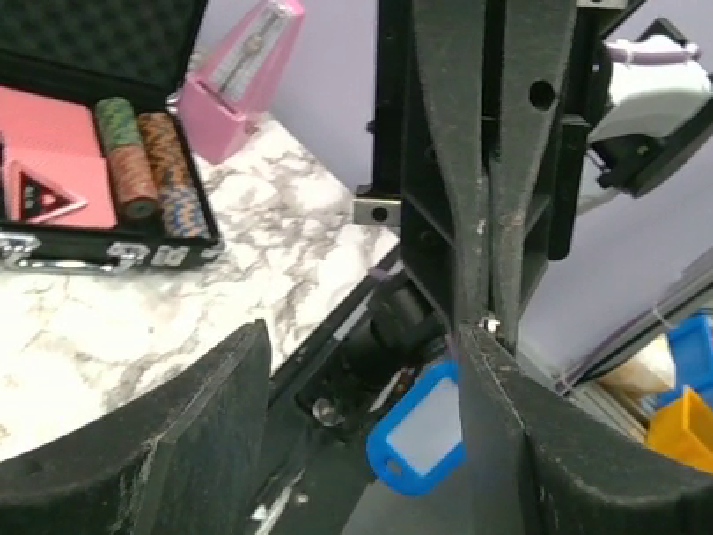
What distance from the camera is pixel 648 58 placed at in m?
0.45

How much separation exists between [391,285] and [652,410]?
0.64 m

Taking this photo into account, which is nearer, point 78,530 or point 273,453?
point 78,530

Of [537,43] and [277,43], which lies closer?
[537,43]

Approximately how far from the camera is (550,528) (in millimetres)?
66

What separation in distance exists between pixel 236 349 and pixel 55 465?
0.05 m

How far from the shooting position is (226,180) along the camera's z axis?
0.83 m

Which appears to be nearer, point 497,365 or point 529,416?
point 529,416

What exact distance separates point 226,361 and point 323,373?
0.60 m

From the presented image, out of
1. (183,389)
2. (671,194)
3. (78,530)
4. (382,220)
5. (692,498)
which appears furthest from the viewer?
(671,194)

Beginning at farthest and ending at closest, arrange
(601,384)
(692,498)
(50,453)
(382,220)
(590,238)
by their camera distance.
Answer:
(601,384), (590,238), (382,220), (50,453), (692,498)

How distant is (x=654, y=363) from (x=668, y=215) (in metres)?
0.30

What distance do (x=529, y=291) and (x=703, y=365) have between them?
3.330 feet

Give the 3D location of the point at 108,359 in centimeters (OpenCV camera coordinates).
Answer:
(-20.9, 7.8, 59.4)

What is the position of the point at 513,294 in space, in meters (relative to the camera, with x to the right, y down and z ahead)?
(0.041, 0.007, 0.177)

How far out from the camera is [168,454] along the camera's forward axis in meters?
0.09

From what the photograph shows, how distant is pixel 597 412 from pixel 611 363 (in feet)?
0.32

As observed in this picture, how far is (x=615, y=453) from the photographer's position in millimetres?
80

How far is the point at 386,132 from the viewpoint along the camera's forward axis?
0.24 metres

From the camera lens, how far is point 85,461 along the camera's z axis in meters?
0.08

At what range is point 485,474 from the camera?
0.11m

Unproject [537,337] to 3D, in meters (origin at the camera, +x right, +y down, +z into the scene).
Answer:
(0.262, 0.100, 0.986)

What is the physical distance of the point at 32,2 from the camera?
674 millimetres
